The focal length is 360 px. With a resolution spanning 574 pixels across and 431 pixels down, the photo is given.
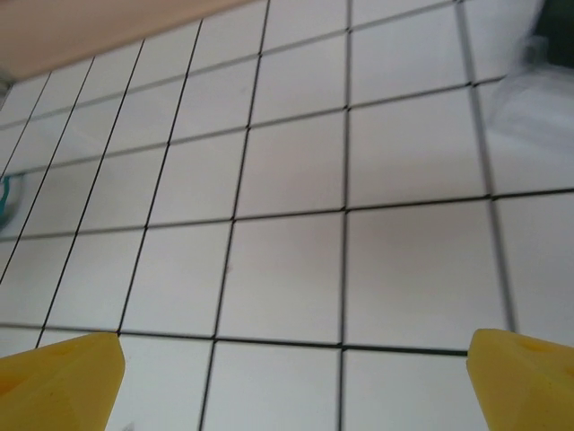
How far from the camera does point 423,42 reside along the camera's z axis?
31.1 cm

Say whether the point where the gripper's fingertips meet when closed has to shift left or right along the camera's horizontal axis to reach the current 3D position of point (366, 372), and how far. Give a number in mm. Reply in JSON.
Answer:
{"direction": "right", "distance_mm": 48}

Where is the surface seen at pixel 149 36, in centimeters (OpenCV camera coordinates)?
(-19.7, -26.2, 50.4)

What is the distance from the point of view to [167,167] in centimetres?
37.3

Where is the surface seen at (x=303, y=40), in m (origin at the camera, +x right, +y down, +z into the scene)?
(0.018, -0.189, 0.373)

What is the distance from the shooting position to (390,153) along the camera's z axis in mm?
279

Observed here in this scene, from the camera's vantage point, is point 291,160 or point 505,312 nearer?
point 505,312

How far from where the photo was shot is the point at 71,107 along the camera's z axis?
19.98 inches

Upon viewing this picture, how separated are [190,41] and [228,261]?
12.56 inches

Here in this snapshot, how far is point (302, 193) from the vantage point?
29.4cm

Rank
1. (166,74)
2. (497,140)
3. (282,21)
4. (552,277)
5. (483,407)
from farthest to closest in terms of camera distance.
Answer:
(166,74), (282,21), (497,140), (552,277), (483,407)

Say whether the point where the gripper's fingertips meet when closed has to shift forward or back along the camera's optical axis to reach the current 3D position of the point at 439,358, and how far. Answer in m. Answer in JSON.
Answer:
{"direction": "forward", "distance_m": 0.116}

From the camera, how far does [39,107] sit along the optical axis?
54.4cm

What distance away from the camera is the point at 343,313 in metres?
0.242

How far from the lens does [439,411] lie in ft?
0.652

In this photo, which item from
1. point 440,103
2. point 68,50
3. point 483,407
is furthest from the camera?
point 68,50

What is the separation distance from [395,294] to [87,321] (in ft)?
0.912

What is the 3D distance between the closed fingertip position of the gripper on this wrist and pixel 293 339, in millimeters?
162

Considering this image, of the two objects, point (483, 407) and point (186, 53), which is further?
point (186, 53)

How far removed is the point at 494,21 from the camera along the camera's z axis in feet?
0.958

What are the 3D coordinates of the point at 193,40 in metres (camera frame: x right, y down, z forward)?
(-0.121, -0.230, 0.454)

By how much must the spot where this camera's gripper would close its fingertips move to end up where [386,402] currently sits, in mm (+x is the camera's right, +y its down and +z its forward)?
(57, 75, 118)

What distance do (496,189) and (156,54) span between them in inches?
17.55

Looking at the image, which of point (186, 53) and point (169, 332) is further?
point (186, 53)

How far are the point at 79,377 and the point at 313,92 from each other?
31.1 centimetres

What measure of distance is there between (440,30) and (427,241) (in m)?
0.199

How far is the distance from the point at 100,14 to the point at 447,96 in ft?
1.672
